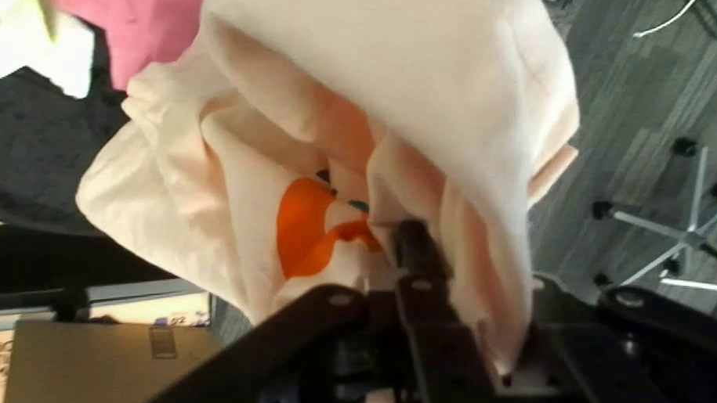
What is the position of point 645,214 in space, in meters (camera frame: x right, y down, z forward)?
(0.945, 0.042, 1.929)

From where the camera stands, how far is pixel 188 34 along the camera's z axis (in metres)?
0.40

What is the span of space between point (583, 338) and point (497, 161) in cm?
3.8

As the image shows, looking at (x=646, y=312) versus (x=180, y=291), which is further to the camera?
(x=180, y=291)

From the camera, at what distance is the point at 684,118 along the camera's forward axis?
1912 mm

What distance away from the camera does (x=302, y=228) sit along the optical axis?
0.17m

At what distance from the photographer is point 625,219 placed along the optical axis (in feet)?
6.14

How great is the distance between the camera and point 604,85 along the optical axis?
1.72 m

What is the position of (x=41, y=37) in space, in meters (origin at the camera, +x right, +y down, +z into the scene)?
(-0.231, -0.120, 0.409)

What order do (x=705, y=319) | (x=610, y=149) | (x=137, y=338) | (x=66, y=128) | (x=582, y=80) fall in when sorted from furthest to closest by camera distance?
(x=610, y=149) → (x=582, y=80) → (x=137, y=338) → (x=66, y=128) → (x=705, y=319)

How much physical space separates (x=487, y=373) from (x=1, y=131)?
470 mm

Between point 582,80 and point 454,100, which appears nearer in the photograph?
point 454,100

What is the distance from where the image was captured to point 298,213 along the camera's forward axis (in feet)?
0.57

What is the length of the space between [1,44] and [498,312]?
16.73 inches

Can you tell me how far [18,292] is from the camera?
2.848ft

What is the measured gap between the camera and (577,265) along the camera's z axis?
206.3 cm

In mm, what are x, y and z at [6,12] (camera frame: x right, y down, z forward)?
(-247, -133, 393)

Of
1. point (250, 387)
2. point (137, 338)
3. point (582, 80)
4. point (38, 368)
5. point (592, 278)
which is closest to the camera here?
point (250, 387)

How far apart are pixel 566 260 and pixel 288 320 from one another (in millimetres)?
2068

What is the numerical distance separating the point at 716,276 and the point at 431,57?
2524 millimetres

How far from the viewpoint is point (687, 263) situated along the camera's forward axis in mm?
2059

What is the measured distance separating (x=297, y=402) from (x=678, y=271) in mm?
2227
